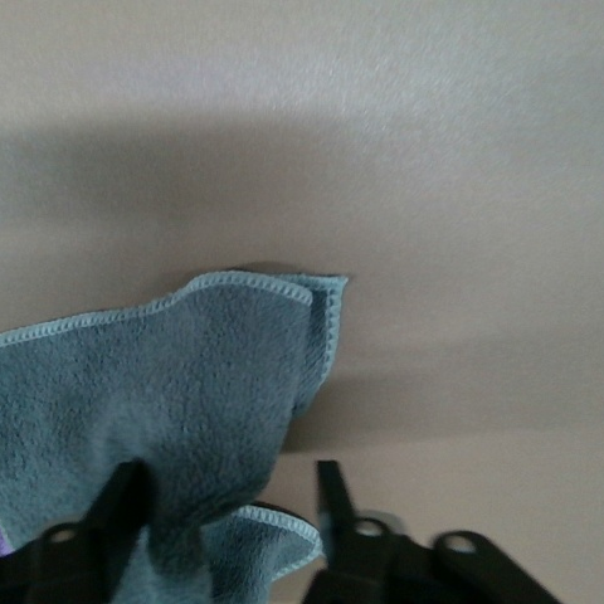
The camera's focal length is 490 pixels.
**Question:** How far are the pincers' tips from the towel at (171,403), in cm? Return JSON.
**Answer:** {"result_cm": 3.5}

